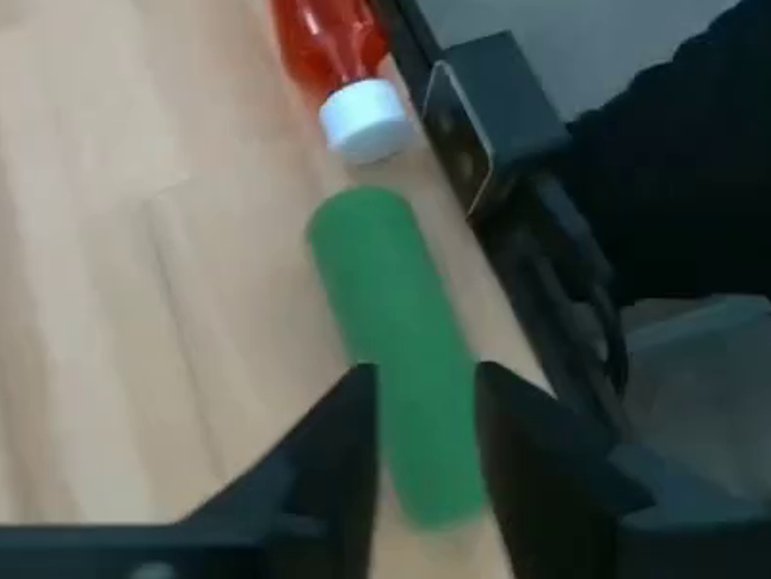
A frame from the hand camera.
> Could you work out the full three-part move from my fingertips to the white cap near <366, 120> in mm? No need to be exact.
It's 9 millimetres left, 32 millimetres up and 118 millimetres forward.
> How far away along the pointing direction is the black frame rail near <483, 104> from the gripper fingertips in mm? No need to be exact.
Something like 86 millimetres.
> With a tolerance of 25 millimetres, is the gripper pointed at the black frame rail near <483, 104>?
No
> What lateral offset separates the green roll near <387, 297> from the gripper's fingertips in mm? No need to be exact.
It's 3 millimetres left.
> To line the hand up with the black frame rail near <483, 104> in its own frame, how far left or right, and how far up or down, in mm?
Aligning the claw with the black frame rail near <483, 104> in the gripper's frame takes 24 millimetres right and 40 millimetres up.
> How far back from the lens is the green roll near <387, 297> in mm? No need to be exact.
Maybe 181 millimetres.
